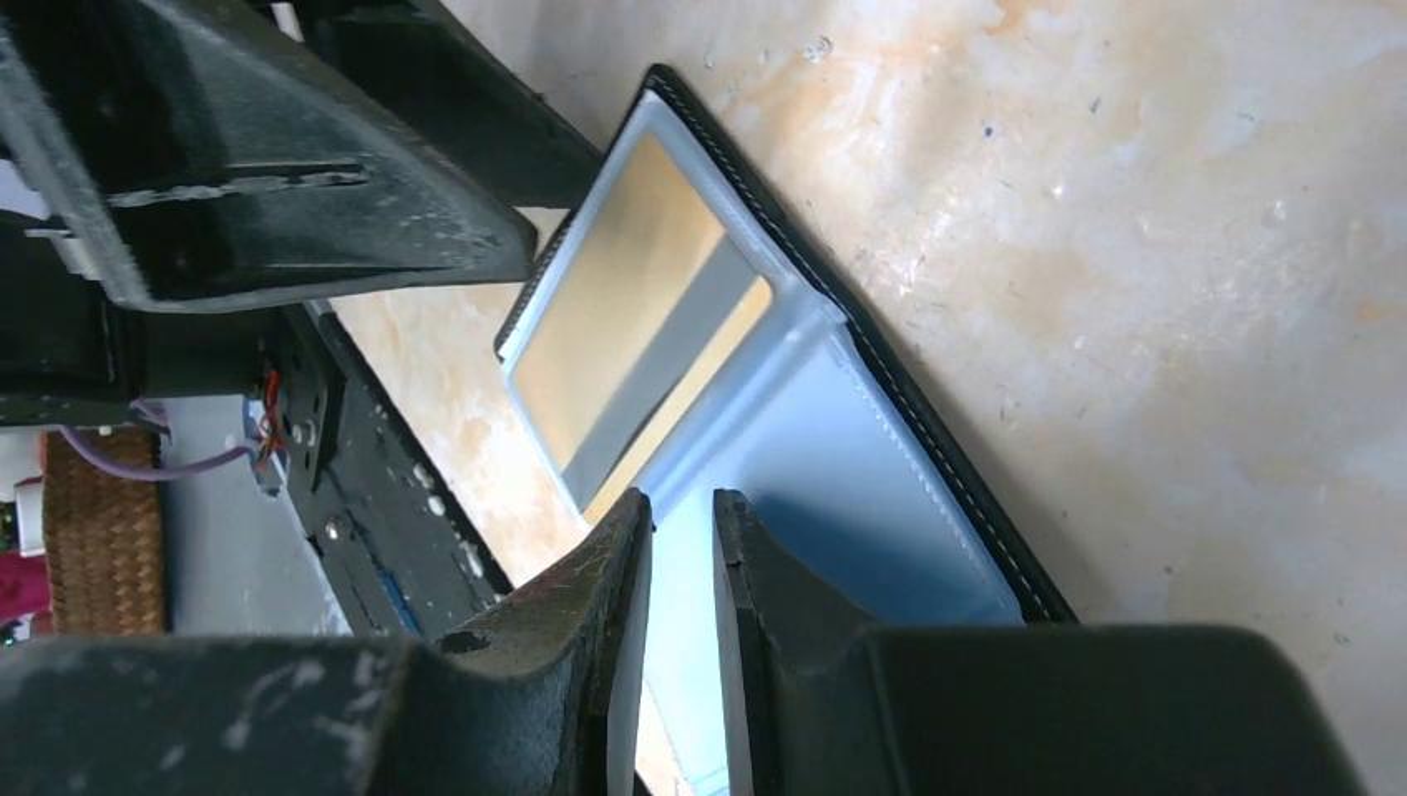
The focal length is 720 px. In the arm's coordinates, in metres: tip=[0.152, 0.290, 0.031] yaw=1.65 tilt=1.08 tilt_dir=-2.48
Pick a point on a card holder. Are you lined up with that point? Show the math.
Card holder: pixel (705, 373)
Spot straight below the gripper: (750, 490)
Gap right in the image: about -0.003 m
Gap up in the image: about 0.026 m
Image right, in the arm's axes = (cos(yaw), sin(yaw)) = (cos(1.65), sin(1.65)) = (-0.079, 0.997)
Image up, in the arm's axes = (-sin(yaw), cos(yaw)) = (-0.997, -0.079)
Move = gap right * image right + gap up * image up = -0.003 * (-0.079, 0.997) + 0.026 * (-0.997, -0.079) = (-0.026, -0.005) m
Target = tip + move = (0.152, 0.290) + (-0.026, -0.005) = (0.126, 0.285) m
Length of the move = sqrt((-0.026)^2 + (-0.005)^2) = 0.026 m
Lined up (within 0.02 m)? 0.026 >= 0.02, so no
